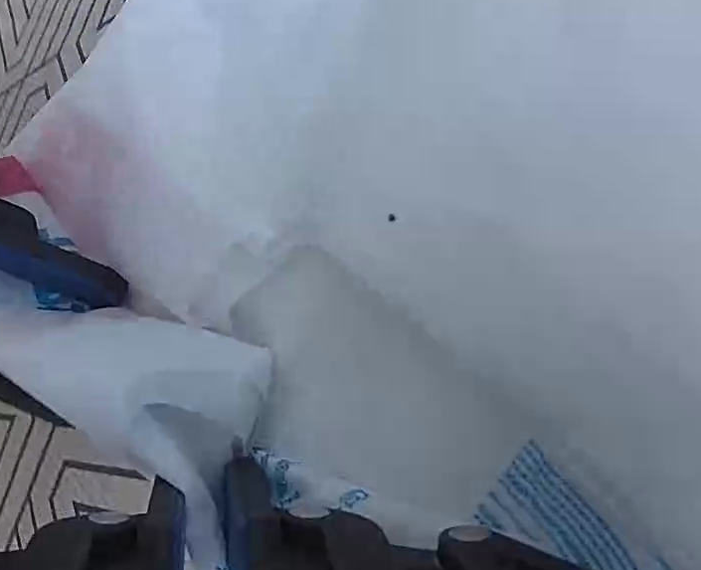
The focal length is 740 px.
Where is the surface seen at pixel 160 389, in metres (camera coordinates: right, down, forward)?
(-0.042, 0.023, 0.159)

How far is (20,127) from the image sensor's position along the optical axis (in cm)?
29.7

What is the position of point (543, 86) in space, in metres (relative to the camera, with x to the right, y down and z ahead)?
(0.040, -0.040, 0.146)

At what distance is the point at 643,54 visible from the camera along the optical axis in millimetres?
132

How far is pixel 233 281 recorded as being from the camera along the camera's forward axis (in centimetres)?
18.8

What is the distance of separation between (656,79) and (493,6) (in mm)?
43

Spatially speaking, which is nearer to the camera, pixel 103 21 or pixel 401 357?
pixel 401 357

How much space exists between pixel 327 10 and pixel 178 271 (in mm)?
82

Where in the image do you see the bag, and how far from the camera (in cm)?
(549, 117), 14.4 cm

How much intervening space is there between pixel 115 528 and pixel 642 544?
85 mm

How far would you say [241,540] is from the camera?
0.340 ft

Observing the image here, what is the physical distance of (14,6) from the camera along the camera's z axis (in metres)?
0.338

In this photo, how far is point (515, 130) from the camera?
0.148 m

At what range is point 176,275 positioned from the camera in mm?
201

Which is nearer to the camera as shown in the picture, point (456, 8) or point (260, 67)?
point (456, 8)

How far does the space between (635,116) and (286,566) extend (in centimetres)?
10.0

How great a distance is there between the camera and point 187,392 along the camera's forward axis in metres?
0.161

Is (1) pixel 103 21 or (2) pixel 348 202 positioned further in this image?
(1) pixel 103 21
